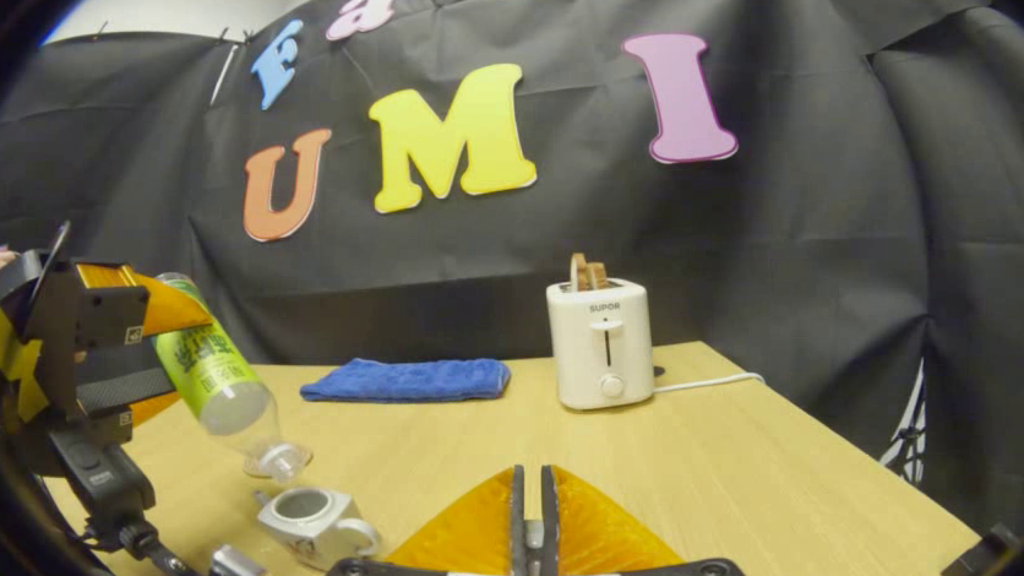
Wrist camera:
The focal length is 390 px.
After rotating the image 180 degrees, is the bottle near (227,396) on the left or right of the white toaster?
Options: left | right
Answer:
right
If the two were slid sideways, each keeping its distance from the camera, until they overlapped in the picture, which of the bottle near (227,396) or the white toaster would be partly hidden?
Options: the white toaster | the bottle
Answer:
the white toaster
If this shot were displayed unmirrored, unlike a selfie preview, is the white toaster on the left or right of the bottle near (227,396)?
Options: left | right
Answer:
right
